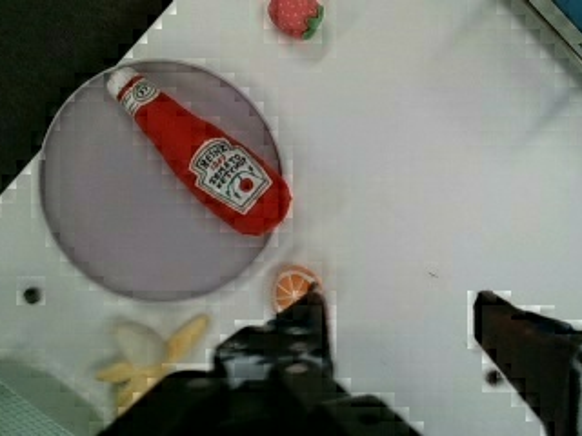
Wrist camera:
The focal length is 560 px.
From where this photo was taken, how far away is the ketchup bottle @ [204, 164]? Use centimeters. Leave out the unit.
53.9
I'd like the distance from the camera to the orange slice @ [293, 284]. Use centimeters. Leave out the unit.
59.3
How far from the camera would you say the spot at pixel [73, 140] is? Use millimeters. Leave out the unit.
575
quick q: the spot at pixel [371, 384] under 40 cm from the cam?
No
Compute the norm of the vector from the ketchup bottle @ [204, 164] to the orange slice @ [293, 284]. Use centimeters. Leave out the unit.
15.8
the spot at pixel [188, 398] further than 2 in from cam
Yes
